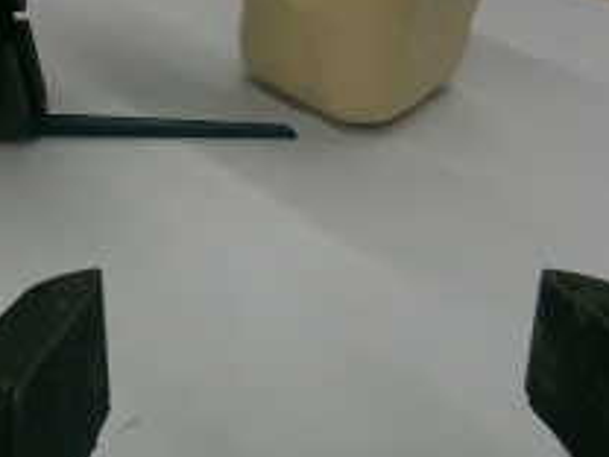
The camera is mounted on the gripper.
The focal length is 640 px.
What's the depth of point [203, 65] in this frame?
30.7 centimeters
distance camera point [206, 350]
18.4 centimeters
Need depth of point [112, 311] from the camera.
19.1 centimeters
I need to know which is nearer the camera, point [575, 10] or point [355, 92].
point [355, 92]
Depth to point [80, 106], please.
27.3 centimeters
Can you tell how far point [262, 247] is from the camera?
21.9 centimeters
